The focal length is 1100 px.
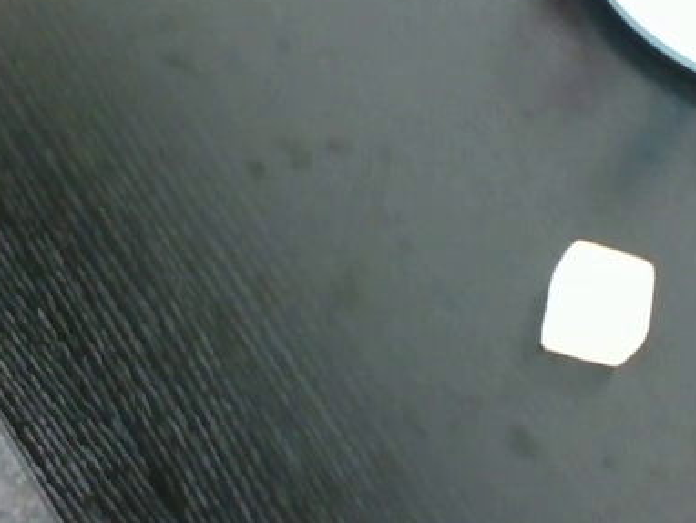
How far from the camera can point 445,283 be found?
1.457 ft

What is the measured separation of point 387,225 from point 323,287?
0.041m

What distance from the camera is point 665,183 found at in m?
0.491

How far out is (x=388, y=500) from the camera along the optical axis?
1.296ft

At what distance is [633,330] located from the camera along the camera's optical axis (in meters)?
0.421

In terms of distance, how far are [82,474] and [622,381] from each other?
210mm

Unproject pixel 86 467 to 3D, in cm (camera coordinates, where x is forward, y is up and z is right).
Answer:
(38.2, -7.2, -9.1)

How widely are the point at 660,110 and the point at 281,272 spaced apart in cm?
20.1

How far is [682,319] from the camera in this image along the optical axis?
0.456 meters

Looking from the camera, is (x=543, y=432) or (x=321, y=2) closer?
(x=543, y=432)

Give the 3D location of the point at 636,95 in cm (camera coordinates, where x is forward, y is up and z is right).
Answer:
(51.3, 7.7, 13.4)

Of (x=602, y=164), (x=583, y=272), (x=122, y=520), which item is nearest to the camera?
(x=122, y=520)

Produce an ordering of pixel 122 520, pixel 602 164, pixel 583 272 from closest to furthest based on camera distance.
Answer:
pixel 122 520 → pixel 583 272 → pixel 602 164

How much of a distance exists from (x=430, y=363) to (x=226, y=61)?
16.0 cm

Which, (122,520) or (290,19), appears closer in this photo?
(122,520)

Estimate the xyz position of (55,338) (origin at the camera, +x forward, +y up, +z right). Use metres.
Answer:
(0.403, -0.028, -0.106)

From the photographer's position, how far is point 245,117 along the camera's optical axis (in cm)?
46.6

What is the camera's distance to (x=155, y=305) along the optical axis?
16.38 inches

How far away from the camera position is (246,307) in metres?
0.423

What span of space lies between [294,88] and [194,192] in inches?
2.74

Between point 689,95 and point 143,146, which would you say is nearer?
point 143,146

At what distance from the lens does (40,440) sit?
1.262ft

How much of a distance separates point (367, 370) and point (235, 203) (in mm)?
87
